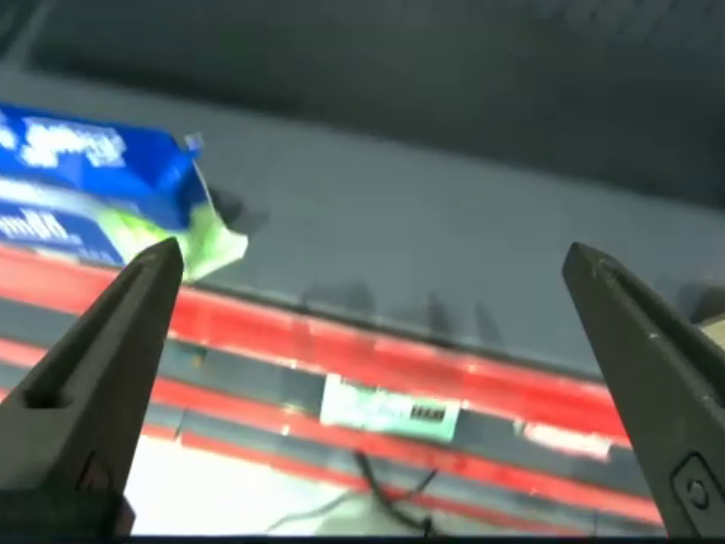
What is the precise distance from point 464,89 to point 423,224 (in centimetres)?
12.7

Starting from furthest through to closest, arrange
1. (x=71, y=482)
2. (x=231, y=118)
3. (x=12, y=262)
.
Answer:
1. (x=231, y=118)
2. (x=12, y=262)
3. (x=71, y=482)

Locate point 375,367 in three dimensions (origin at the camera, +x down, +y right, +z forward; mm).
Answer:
(59, 8, 298)

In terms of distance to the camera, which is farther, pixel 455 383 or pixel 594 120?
pixel 594 120

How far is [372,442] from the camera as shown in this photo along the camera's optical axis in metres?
0.655

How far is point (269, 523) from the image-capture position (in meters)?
1.057

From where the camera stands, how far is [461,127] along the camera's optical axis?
36.1 centimetres

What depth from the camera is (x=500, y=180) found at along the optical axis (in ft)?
1.128

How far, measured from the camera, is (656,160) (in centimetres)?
36.4

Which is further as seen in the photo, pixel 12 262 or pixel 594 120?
pixel 594 120

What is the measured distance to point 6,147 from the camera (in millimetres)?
199

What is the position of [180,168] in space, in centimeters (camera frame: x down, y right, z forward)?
(-4.2, -7.4, 19.7)

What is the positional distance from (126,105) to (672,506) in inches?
14.93

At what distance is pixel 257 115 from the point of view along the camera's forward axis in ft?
1.150

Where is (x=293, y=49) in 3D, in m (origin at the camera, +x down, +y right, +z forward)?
(-0.174, -0.054, 0.384)

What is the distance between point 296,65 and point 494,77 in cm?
15.4

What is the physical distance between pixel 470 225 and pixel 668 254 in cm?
13.2

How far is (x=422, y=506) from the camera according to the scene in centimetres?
102.1

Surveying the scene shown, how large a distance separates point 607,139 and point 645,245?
8.9cm

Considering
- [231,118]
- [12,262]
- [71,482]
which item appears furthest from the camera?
[231,118]

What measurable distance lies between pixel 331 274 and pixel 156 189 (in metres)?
0.126

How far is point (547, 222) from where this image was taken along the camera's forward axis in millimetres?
332
